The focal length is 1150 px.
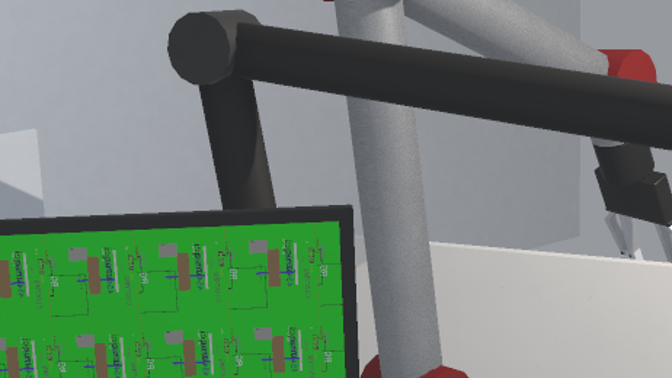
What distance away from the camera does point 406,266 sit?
1.205 meters

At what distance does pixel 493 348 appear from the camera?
164.5cm

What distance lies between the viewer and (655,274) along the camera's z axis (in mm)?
1502

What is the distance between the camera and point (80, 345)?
2.364ft

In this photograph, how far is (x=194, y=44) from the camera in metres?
0.868

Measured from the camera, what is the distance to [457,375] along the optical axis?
1.247 m

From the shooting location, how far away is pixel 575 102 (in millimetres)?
767
